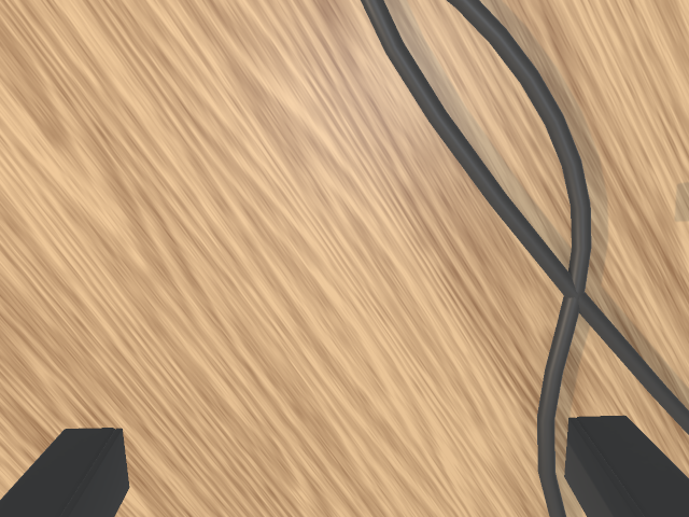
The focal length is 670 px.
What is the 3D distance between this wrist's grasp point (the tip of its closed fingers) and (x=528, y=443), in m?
0.13

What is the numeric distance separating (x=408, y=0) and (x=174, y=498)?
17.0 centimetres

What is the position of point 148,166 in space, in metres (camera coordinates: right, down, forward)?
(-0.055, -0.026, 0.186)

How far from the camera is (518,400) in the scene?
21.3 centimetres

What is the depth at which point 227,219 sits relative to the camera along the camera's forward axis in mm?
191

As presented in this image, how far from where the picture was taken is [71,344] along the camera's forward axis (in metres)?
0.20

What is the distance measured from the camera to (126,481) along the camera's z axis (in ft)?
0.34

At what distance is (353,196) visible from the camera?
19.1 cm

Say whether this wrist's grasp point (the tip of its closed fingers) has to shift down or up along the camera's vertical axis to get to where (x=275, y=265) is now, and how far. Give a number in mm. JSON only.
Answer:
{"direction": "up", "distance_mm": 29}

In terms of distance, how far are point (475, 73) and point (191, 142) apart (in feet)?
0.26

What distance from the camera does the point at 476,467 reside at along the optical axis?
8.65 inches

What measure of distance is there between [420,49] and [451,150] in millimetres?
28

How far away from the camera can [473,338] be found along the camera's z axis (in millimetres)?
205

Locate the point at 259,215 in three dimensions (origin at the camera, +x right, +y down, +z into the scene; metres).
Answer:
(-0.024, -0.012, 0.191)

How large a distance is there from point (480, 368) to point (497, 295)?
2.5 centimetres

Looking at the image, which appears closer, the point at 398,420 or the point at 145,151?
the point at 145,151

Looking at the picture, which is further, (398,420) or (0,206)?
(398,420)

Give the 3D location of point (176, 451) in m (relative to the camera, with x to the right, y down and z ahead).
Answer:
(-0.054, 0.062, 0.214)

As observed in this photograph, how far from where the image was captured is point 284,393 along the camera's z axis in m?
0.21

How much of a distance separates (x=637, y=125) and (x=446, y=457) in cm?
11.8

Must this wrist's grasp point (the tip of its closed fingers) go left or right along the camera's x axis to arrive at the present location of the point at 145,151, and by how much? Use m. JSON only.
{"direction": "left", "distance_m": 0.055}

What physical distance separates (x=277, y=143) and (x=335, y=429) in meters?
0.09

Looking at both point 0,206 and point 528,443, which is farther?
point 528,443

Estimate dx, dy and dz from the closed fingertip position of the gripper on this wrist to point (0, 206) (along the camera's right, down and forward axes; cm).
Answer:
(-9.8, -4.5, 8.3)

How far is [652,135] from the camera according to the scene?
18.8cm
